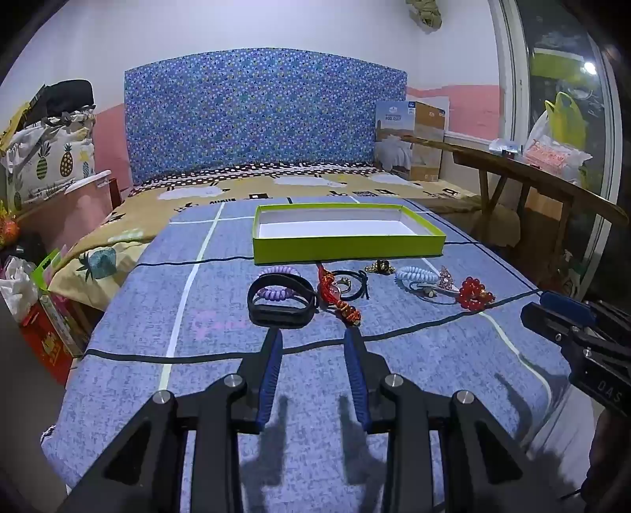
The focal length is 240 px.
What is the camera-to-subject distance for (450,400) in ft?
0.218

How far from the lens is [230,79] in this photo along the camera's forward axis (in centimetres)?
106.9

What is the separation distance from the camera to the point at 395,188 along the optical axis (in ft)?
3.588

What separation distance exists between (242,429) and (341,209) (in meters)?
0.414

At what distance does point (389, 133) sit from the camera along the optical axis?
135.8 cm

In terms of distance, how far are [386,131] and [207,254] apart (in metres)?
1.536

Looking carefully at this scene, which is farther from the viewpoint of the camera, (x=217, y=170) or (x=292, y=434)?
(x=217, y=170)

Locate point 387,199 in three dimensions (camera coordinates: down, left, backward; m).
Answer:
(-0.191, -0.199, -0.602)

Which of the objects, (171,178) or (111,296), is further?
(171,178)

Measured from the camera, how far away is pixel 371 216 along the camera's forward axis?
0.450 meters

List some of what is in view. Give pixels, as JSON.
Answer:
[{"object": "pineapple-print pillow", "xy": [51, 162]}, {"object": "black cord", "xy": [353, 282]}, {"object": "pale blue spiral tie", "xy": [418, 274]}, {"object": "red bead bracelet", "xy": [473, 294]}, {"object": "purple spiral hair tie", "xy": [272, 294]}, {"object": "wooden bench", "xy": [532, 174]}]

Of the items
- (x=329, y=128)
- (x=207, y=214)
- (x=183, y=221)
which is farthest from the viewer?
(x=329, y=128)

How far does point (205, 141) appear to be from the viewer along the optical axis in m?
1.238

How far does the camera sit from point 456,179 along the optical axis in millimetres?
1315

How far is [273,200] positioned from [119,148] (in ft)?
4.475

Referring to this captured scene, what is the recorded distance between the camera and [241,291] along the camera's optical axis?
252mm

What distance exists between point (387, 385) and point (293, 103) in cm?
163.8

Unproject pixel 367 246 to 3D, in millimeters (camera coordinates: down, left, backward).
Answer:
(-32, -73, -310)
